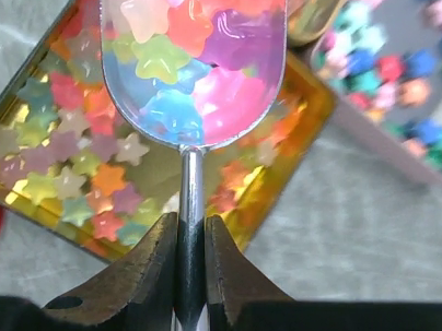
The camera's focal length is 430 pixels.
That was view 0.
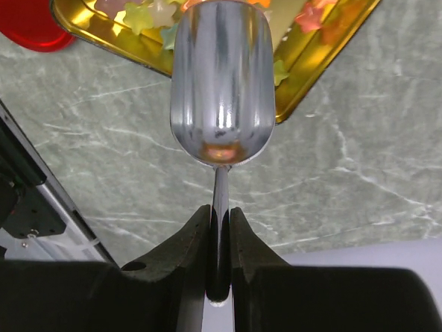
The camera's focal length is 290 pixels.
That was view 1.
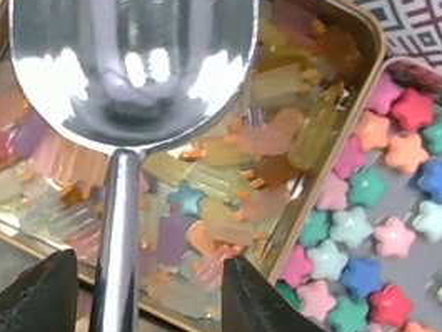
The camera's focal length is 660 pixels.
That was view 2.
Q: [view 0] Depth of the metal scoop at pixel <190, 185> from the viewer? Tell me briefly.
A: Around 13.3 cm.
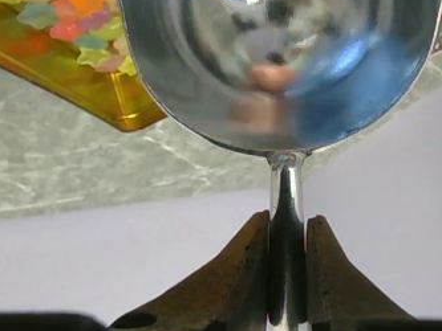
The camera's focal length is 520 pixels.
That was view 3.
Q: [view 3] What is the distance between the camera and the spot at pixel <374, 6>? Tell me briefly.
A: Close to 10.0 cm.
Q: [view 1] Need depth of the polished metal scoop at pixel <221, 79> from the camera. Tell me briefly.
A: 12.9 cm, roughly.
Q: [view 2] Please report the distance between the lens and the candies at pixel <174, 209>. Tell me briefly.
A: Maybe 36.2 cm.
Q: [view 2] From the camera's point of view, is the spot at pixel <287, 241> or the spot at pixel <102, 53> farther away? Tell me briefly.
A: the spot at pixel <287, 241>
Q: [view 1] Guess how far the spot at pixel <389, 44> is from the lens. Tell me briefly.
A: It's about 24.0 cm away.
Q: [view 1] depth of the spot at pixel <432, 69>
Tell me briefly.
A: Close to 25.7 cm.
